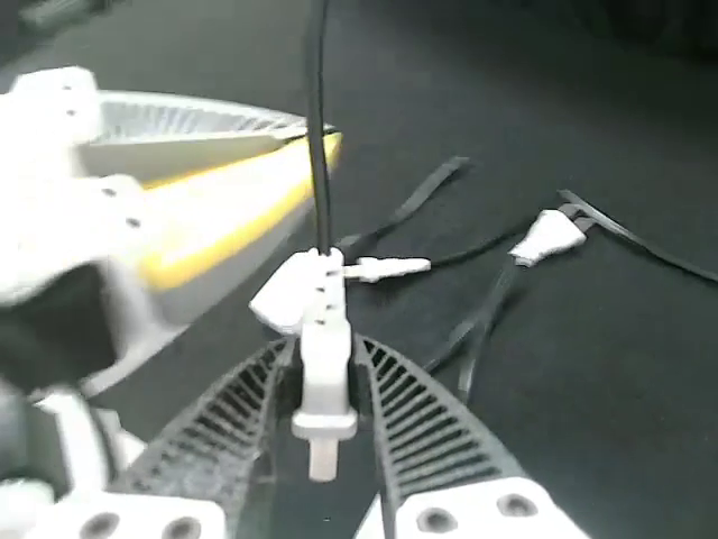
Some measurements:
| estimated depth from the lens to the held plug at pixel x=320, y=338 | 12 centimeters |
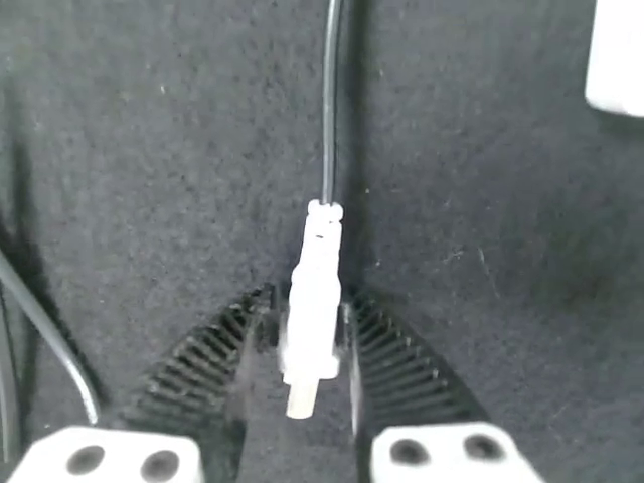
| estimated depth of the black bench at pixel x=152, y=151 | 11 centimeters |
